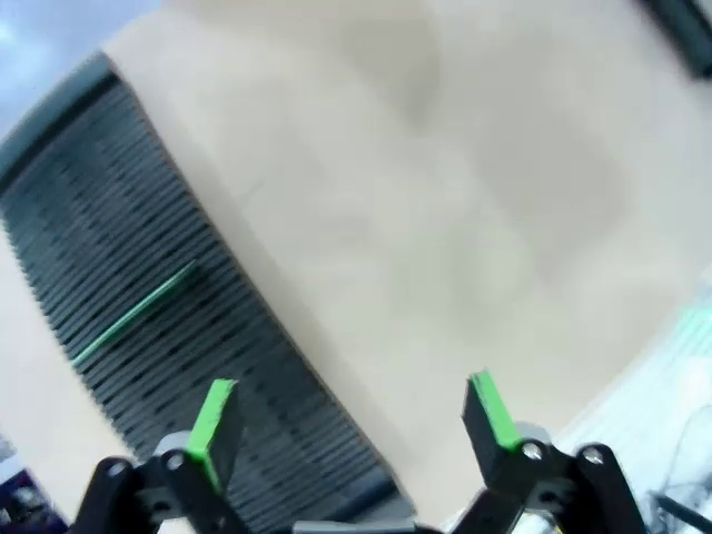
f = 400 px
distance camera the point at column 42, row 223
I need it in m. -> 0.282
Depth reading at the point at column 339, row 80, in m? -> 0.324
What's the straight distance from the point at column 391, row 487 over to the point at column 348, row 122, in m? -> 0.306
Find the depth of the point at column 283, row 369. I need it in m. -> 0.300
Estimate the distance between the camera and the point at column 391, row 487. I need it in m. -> 0.298
